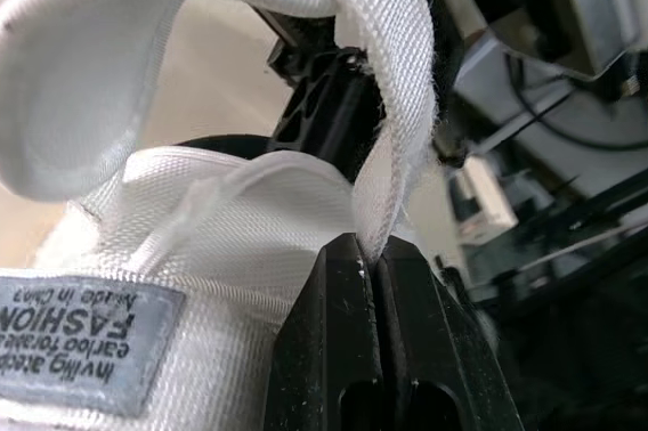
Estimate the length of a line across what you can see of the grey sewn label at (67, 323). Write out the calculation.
True size ≈ 1.9 cm
Edges: (56, 405), (74, 274)
Size in pixels = sqrt((74 - 56)^2 + (405 - 274)^2) = 132 px
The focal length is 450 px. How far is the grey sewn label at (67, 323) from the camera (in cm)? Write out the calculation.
Depth = focal length * true size / size in pixels = 450 * 1.9 / 132 = 6.5 cm
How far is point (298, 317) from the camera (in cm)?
6.5
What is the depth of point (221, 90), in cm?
20.6
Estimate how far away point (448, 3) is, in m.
0.14
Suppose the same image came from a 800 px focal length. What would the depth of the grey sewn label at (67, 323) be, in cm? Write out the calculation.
Depth = focal length * true size / size in pixels = 800 * 1.9 / 132 = 11.5 cm
